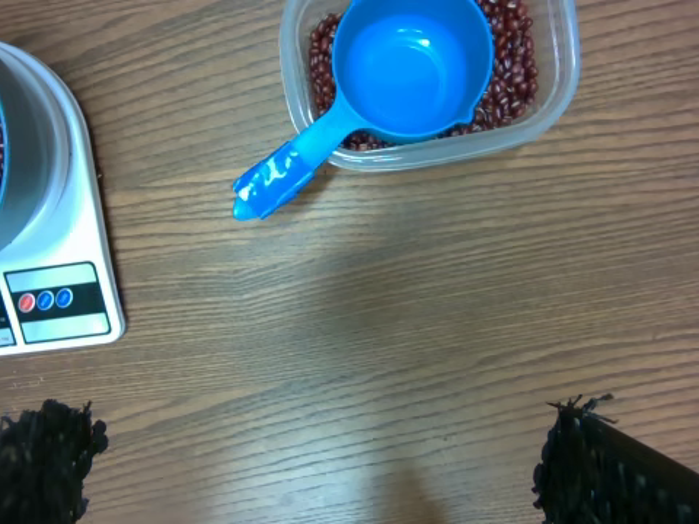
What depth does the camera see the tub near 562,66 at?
about 26.4 centimeters
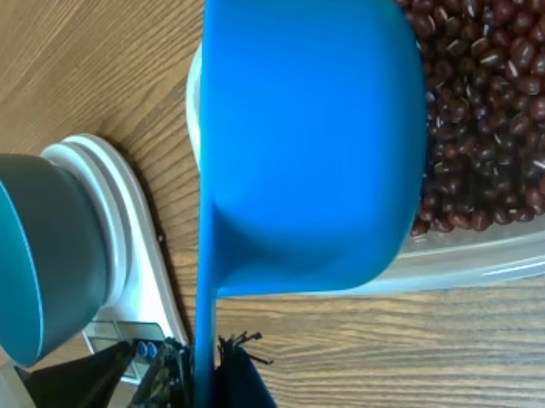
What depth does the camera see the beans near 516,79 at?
about 15.9 centimeters
